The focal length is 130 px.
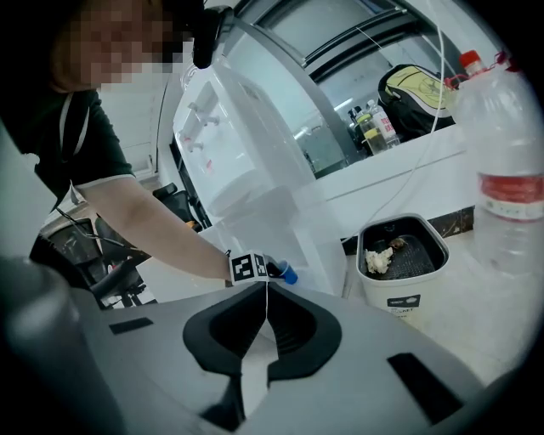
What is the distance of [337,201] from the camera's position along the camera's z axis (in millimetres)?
484

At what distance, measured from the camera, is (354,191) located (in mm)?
431

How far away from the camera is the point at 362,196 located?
415 millimetres

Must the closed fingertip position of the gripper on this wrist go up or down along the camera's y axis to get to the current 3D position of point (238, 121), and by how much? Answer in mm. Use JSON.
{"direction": "up", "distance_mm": 256}

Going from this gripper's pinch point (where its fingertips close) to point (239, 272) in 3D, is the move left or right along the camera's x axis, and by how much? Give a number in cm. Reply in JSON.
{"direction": "left", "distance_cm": 6.5}

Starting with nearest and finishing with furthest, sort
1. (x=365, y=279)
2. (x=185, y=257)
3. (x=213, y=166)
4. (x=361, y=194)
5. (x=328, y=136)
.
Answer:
1. (x=365, y=279)
2. (x=185, y=257)
3. (x=213, y=166)
4. (x=361, y=194)
5. (x=328, y=136)

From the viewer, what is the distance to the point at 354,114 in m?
0.432

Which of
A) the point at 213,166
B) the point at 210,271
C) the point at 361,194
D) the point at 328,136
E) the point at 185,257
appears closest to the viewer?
the point at 185,257

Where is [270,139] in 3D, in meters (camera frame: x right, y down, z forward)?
(-0.003, -0.192, 0.285)

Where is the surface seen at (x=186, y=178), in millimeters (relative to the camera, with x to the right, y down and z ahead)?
(-1721, -800, 2256)

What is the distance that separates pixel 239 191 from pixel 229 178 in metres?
0.079

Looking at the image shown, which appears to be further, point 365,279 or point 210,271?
point 210,271

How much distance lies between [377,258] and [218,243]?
0.467 m

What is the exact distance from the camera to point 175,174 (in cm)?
216.5

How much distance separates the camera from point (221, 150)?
0.301m

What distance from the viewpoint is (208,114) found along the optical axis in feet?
0.869

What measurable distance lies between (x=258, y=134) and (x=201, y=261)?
30.2cm

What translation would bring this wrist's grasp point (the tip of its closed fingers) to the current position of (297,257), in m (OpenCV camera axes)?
(0.104, 0.099, 0.372)

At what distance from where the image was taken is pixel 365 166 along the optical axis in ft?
1.300

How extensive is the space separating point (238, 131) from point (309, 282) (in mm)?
479

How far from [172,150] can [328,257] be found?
10.958 ft

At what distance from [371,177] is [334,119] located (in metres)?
0.427

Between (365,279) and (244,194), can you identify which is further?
(244,194)

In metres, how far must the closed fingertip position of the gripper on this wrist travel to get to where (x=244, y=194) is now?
0.202

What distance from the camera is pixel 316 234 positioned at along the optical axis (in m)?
0.306

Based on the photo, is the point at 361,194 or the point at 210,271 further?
the point at 361,194

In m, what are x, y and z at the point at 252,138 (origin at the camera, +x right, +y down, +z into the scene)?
(-0.038, -0.159, 0.230)
